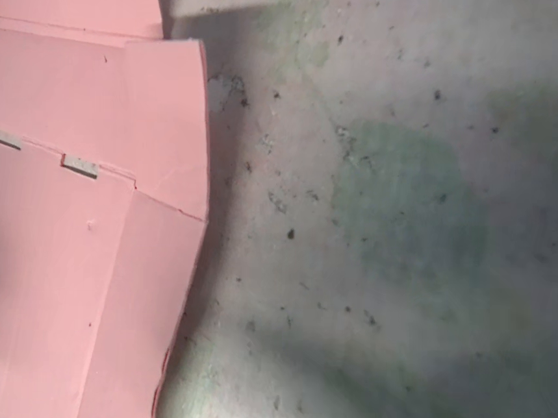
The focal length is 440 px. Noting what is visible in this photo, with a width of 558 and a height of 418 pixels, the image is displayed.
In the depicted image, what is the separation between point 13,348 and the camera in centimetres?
16.3

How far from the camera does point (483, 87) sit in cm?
12.0

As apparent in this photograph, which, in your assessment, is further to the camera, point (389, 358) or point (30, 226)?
point (30, 226)

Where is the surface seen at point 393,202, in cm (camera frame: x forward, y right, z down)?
(12.4, 2.7, -0.1)

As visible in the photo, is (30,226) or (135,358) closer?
(135,358)

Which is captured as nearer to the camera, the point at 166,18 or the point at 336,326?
the point at 336,326

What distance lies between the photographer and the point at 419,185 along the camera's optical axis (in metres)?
0.12

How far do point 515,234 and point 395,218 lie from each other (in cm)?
2.4

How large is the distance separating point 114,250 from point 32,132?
0.208 feet

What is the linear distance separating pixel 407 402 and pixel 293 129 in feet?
0.24

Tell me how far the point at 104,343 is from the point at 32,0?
12.8 cm

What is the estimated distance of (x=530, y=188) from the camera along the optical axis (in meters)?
0.12

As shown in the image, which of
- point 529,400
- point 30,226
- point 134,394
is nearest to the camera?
point 529,400

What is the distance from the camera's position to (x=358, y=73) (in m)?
0.13

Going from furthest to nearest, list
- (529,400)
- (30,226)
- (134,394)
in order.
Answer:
(30,226) > (134,394) > (529,400)

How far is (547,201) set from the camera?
11.5 centimetres

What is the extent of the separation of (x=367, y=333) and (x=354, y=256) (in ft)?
0.06

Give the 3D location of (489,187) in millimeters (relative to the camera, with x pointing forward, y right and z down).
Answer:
(118, 46, -4)

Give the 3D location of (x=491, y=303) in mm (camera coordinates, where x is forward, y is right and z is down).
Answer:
(117, 47, 21)

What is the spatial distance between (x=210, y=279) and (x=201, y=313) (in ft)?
0.04

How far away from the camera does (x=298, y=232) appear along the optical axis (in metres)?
0.13

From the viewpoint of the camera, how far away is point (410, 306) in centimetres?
12.1

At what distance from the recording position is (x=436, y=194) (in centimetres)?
12.1
